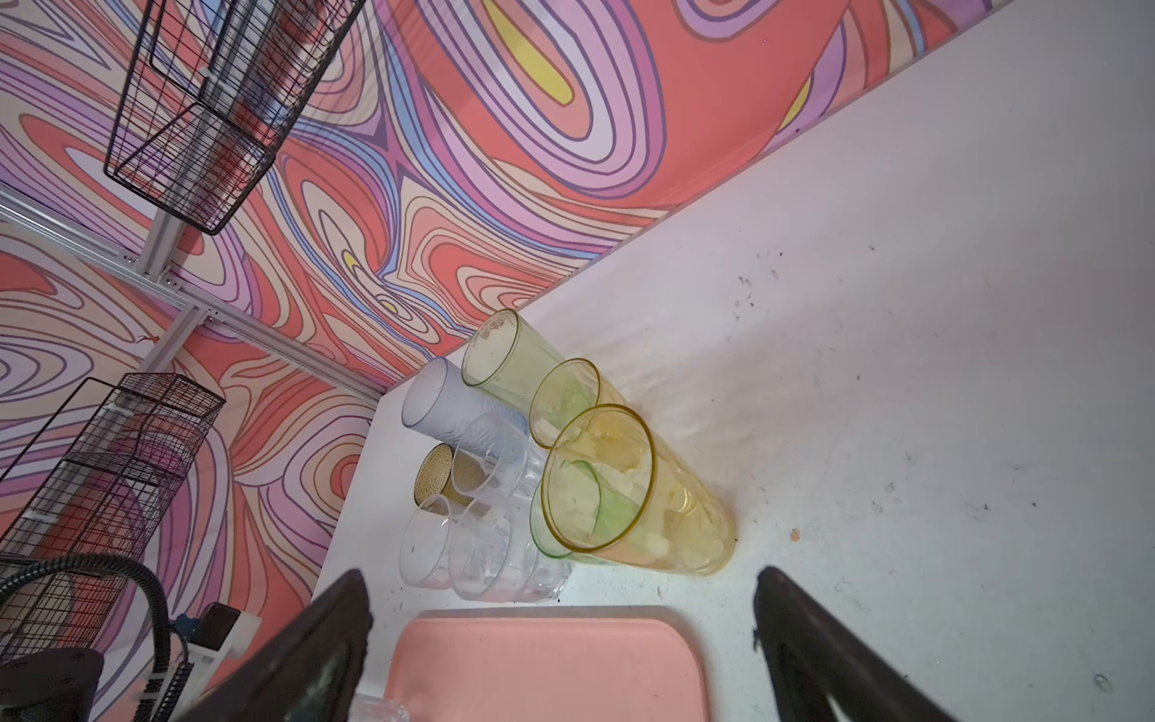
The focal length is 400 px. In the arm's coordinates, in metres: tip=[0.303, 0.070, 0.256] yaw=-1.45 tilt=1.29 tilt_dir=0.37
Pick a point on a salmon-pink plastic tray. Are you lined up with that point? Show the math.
Salmon-pink plastic tray: pixel (475, 668)
Where the gripper would land if it went straight down: (824, 683)
Offset right in the picture ≈ -0.308 m
Offset up in the picture ≈ 0.031 m
Picture right, in the arm's axes = (cos(yaw), sin(yaw)) = (cos(-1.45), sin(-1.45)) = (0.121, -0.993)
Picture up, in the arm's axes = (-sin(yaw), cos(yaw)) = (0.993, 0.121)
Move = offset right × picture right + offset up × picture up = -0.308 × (0.121, -0.993) + 0.031 × (0.993, 0.121) = (-0.006, 0.310) m
Goal = tip + move = (0.303, 0.070) + (-0.006, 0.310) = (0.297, 0.380) m
Length of the move = √((-0.006)² + 0.310²) = 0.310 m
Lined up (within 0.02 m)? 0.310 ≥ 0.02, so no
